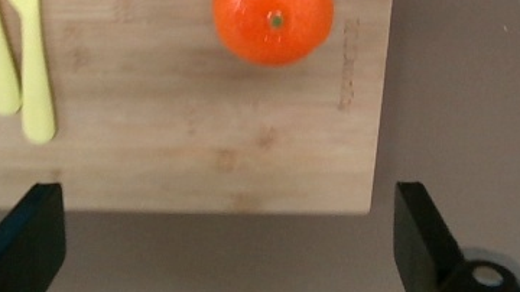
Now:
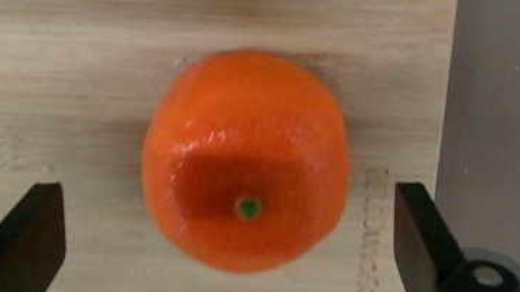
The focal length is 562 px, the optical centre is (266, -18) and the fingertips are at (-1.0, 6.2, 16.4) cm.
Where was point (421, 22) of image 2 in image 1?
out of view
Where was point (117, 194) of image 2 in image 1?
[189, 37]
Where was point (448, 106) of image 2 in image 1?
out of view
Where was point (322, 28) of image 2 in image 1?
out of view
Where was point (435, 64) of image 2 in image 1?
out of view
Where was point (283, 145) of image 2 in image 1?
out of view
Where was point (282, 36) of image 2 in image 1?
out of view
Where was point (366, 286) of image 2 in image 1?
[345, 97]
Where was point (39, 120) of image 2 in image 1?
out of view
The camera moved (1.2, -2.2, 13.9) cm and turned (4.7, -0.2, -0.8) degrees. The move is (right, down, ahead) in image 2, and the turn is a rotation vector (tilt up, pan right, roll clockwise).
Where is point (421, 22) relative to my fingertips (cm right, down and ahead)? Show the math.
Match in image 1: out of view, so can't triangulate
Depth: about 22.7 cm
Right of the camera = (x - centre x) * depth / focal length = (421 - 266) * 22.7 / 562 = 6.3 cm
Down from the camera = (y - centre y) * depth / focal length = (22 - (-18)) * 22.7 / 562 = 1.6 cm
Offset = (right, down, depth) - fingertips = (6.3, 1.6, 22.7) - (-1.0, 6.2, 16.4) = (7.3, -4.6, 6.3) cm
Would the fingertips close on that exact spot? no
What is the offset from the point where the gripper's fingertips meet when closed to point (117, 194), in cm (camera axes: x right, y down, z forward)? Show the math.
Match in image 1: (189, 37)
Lens distortion: small
Without the rotation = (189, 37) rotated by (-4.7, 0.2, 0.8) degrees = (189, 83)
Shift in y = 83 - 194 = -111 px
Pixels from centre = 83 - (-18) = 101 px
Depth = (focal length * move down - pixels from centre * move ahead) / shift = (562 * (-2.2) - 101 * 13.9) / (-111) = (-1236.4 - 1403.9) / (-111) = -2640.3 / (-111) = 23.8 cm
Right of the camera = (x - centre x) * depth / focal length = (117 - 266) * 23.8 / 562 = -6.3 cm
Down from the camera = (y - centre y) * depth / focal length = (194 - (-18)) * 23.8 / 562 = 9.0 cm
Offset = (right, down, depth) - fingertips = (-6.3, 9.0, 23.8) - (-1.0, 6.2, 16.4) = (-5.3, 2.8, 7.4) cm
Would the fingertips close on that exact spot? no
